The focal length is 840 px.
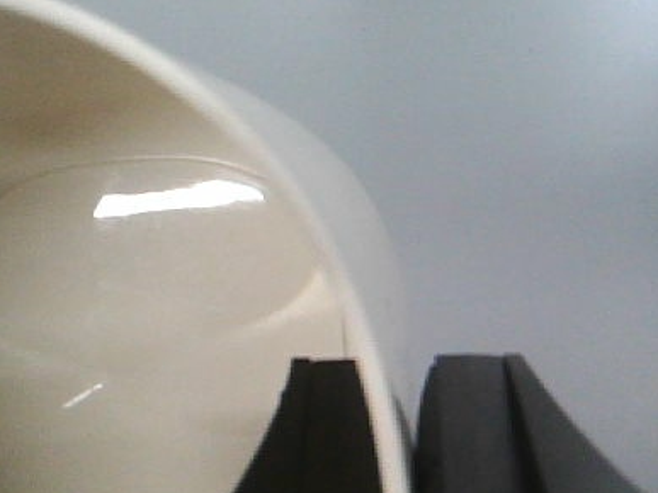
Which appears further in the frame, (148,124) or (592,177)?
(592,177)

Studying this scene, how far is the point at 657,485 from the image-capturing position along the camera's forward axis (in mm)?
985

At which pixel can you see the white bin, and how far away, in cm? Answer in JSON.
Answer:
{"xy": [119, 320], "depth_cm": 16.9}

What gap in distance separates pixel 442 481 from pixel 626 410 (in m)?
1.03

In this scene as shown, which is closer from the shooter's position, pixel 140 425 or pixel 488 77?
pixel 140 425

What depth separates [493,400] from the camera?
0.10 meters

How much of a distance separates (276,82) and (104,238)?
138.0 centimetres

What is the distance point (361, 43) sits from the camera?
5.043ft

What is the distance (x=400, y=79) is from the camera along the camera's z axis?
1.46 metres

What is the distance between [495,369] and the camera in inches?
4.26

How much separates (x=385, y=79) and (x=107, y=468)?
1351 millimetres

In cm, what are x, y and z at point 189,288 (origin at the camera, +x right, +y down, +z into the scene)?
(-2.7, 0.8, 16.7)

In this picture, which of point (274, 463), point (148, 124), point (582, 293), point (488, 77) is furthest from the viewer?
point (488, 77)

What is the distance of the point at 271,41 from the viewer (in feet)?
5.20

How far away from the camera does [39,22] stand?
0.15m

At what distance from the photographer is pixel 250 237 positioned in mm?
165

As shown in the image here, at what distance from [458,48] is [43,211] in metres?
1.39

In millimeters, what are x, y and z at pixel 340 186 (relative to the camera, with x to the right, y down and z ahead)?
(5, -25, 351)
